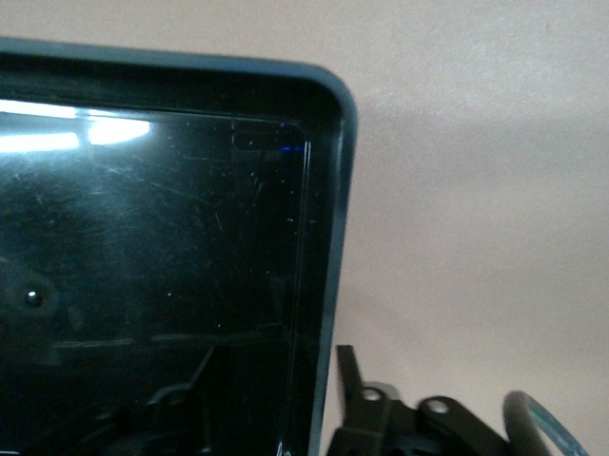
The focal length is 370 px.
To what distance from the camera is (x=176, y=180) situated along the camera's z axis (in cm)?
17.1

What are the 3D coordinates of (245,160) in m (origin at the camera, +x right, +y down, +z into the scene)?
(-0.028, -0.032, 0.170)

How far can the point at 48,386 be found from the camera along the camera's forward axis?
191mm

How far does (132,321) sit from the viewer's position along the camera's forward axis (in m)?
0.187

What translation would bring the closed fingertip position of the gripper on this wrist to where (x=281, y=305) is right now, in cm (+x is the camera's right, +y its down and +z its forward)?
(-0.3, -2.0, 2.7)

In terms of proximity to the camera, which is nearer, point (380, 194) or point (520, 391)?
point (380, 194)

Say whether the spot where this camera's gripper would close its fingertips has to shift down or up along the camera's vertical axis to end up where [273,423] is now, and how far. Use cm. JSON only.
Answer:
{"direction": "down", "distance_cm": 5.1}

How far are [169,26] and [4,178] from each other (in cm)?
10.3

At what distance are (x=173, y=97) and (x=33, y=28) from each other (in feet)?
0.274

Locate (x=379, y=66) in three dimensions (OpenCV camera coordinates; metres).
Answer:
(0.036, -0.082, 0.184)

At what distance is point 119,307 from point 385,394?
0.138 meters

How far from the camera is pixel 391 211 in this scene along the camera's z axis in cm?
20.1

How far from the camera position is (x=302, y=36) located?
18.0cm

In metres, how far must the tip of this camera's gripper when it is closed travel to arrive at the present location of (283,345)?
0.032

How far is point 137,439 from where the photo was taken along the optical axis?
0.102m

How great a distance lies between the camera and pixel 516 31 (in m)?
0.181

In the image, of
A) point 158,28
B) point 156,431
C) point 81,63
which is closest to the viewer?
point 156,431

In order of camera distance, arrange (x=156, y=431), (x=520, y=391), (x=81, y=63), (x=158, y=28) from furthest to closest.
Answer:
(x=520, y=391) > (x=158, y=28) > (x=81, y=63) > (x=156, y=431)

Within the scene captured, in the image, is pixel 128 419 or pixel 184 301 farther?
pixel 184 301

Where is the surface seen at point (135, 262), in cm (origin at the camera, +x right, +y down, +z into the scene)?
(-8.4, 1.6, 18.1)

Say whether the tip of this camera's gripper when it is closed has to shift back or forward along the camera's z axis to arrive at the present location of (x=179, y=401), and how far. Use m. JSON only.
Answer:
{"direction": "back", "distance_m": 0.050}

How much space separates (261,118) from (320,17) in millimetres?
62

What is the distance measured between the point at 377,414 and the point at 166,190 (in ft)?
0.427

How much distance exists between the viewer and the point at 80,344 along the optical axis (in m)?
0.187

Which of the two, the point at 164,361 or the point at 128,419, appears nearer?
the point at 128,419

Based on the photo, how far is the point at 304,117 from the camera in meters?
0.152

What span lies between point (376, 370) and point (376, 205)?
10.0cm
